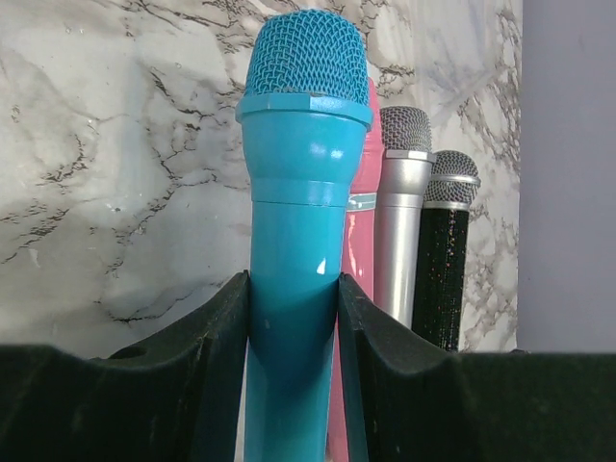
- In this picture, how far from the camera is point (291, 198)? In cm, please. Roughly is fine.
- 12cm
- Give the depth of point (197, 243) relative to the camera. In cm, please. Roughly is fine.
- 17cm
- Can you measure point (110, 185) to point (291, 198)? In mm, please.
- 71mm
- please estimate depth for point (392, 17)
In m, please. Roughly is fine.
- 0.29m
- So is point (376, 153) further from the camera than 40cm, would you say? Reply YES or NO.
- NO
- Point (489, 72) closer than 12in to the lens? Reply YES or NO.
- NO
